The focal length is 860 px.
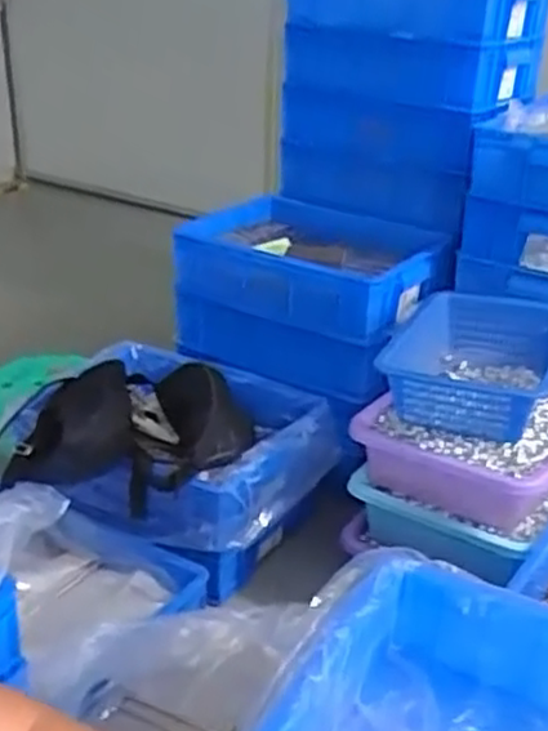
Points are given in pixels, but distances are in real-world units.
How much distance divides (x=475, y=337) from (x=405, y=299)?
0.443 ft

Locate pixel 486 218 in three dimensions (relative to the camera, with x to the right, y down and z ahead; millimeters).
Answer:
(345, -238, 1399)

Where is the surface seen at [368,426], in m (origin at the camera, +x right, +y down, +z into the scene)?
(0.134, 0.086, 1.217)

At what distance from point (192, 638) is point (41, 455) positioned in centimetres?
42.0

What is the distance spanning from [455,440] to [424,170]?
0.56 meters

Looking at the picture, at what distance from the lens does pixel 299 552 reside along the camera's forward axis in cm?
144.1

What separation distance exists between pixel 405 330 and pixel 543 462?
0.37 metres

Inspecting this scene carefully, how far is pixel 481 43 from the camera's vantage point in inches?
58.54

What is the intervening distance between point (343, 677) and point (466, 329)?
0.73 metres

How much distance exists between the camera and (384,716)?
2.608 feet

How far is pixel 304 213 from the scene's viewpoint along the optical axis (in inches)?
66.38

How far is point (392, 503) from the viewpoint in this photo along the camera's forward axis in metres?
1.21

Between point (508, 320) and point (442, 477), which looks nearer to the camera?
point (442, 477)

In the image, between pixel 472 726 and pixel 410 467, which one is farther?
pixel 410 467

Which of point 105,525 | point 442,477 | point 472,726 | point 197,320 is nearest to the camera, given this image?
point 472,726

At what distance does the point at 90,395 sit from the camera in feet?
4.11

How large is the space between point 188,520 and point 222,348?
1.456 feet

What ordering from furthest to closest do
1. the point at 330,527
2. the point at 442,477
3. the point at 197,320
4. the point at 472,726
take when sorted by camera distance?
the point at 197,320
the point at 330,527
the point at 442,477
the point at 472,726

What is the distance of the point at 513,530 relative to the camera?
113.6 cm

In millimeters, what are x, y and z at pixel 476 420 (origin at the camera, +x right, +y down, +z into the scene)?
(269, 74, 1136)

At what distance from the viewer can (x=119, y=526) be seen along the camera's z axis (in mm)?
1271

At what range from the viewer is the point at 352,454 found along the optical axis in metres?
1.40

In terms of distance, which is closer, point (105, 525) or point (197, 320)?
point (105, 525)
